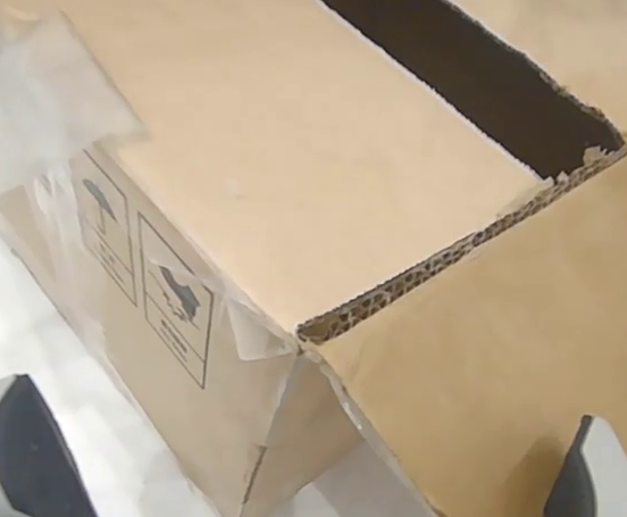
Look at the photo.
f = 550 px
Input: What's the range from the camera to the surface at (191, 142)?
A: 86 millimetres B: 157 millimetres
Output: B: 157 millimetres
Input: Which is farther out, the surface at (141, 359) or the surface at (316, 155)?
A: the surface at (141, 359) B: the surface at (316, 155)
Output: A: the surface at (141, 359)
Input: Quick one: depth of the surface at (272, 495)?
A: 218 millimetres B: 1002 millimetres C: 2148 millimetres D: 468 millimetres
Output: A: 218 millimetres
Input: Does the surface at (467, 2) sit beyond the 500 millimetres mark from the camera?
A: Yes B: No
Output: B: No
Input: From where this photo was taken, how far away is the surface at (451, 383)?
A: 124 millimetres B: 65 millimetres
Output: A: 124 millimetres
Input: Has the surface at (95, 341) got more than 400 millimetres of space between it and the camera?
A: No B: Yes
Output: A: No
